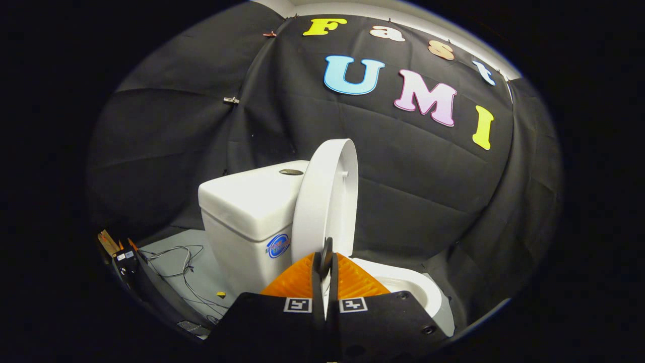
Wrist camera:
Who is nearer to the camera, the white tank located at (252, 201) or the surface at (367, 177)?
The white tank located at (252, 201)
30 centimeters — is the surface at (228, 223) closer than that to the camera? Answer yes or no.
Yes
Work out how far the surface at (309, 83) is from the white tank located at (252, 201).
80.7 centimeters
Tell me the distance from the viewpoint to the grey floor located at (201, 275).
42.4 centimeters
